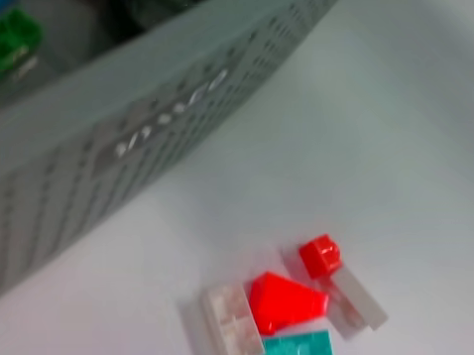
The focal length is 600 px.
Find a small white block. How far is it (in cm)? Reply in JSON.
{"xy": [343, 278], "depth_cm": 27.7}
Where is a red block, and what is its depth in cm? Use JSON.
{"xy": [281, 302], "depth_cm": 26.1}
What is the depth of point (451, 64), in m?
0.394
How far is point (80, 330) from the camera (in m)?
0.237
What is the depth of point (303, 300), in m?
0.265
